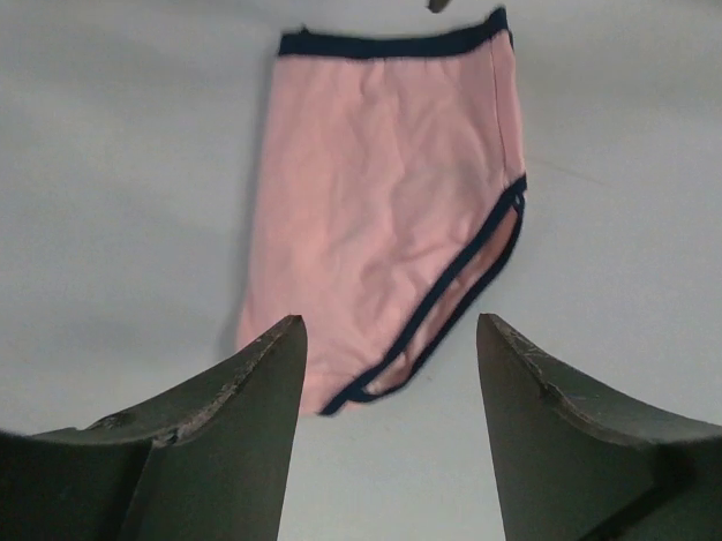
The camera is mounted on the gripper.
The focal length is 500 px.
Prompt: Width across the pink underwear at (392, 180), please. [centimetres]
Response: 15.2

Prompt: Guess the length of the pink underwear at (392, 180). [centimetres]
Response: 21.5

